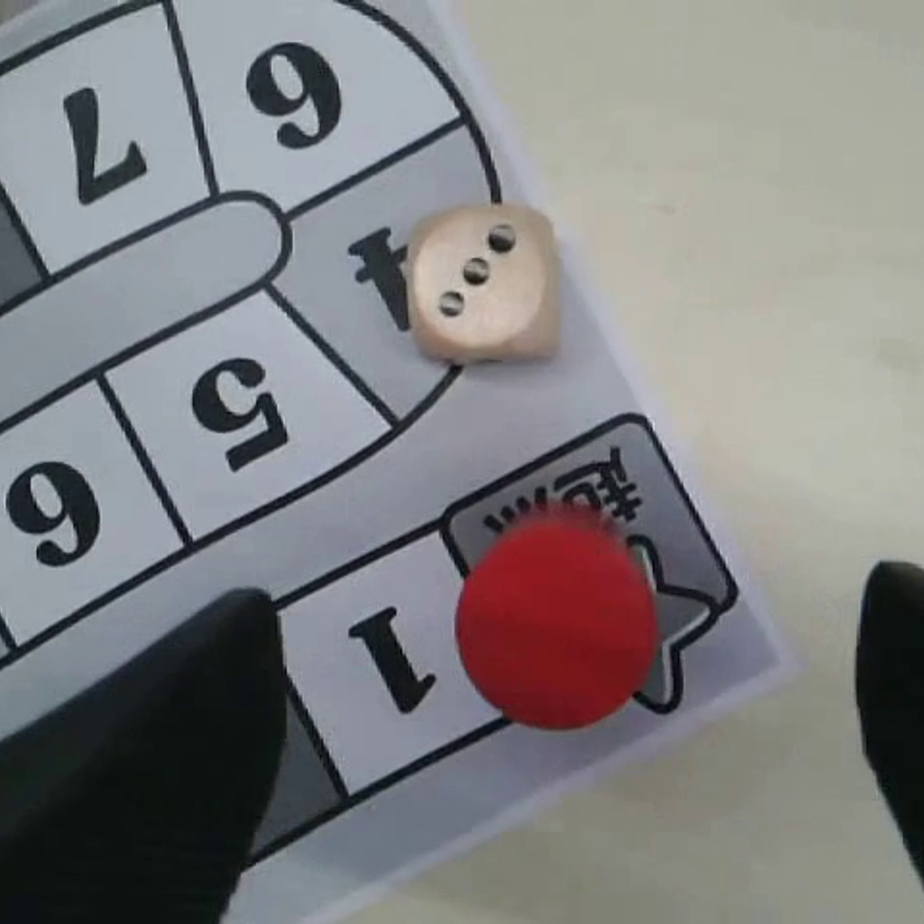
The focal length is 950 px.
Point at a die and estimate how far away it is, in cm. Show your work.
Location: (484, 260)
Edges: (481, 207), (486, 361)
Size in the image = sqrt((486 - 481)**2 + (361 - 207)**2) = 154 px
Real size ~ 3.1 cm
Depth = focal length * real size / size in the image = 950 * 3.1 / 154 = 19.1 cm
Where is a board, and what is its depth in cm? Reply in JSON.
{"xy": [179, 403], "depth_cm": 22.1}
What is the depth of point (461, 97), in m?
0.219
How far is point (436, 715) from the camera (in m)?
0.218
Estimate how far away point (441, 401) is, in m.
0.219
